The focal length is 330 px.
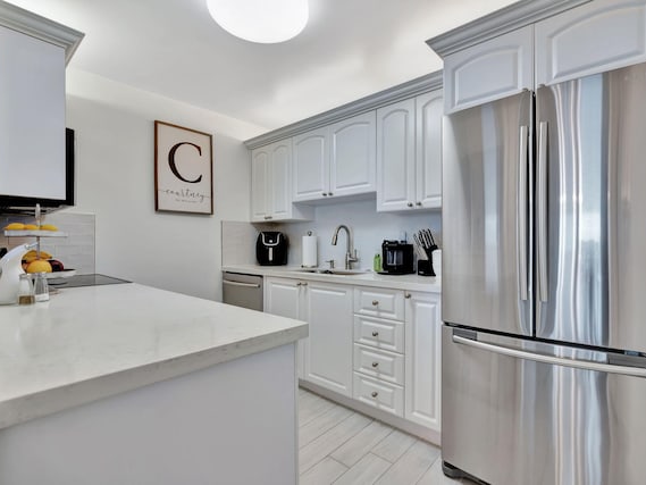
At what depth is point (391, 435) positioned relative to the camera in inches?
76.9

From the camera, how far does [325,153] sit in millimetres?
2794

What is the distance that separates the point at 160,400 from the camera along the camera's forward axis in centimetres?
67

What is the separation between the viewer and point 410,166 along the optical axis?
2.25 metres

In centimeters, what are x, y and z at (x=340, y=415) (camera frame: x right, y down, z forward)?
(12, 114, 220)

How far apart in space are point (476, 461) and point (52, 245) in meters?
2.85

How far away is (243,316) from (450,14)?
6.09 feet

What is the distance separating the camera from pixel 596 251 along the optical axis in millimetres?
1171

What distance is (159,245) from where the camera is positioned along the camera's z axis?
9.41 feet

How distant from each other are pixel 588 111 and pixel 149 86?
114 inches

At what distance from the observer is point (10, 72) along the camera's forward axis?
43.3 inches

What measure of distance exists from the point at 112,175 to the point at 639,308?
318 centimetres

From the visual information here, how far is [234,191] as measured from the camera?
3.38 m

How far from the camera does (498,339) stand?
1402 millimetres

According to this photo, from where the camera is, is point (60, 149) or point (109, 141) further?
point (109, 141)

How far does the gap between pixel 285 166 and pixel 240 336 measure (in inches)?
99.8

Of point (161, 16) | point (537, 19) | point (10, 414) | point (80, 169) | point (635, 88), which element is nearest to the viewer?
point (10, 414)

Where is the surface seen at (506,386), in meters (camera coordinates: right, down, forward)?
(0.78, 0.61, 1.39)

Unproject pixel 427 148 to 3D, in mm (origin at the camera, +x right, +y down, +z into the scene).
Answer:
(682, -612, 2148)

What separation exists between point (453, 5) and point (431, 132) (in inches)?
26.4

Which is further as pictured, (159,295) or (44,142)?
(159,295)

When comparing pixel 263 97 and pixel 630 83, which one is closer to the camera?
pixel 630 83

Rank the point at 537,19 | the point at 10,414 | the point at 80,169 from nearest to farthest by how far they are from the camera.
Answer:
the point at 10,414, the point at 537,19, the point at 80,169
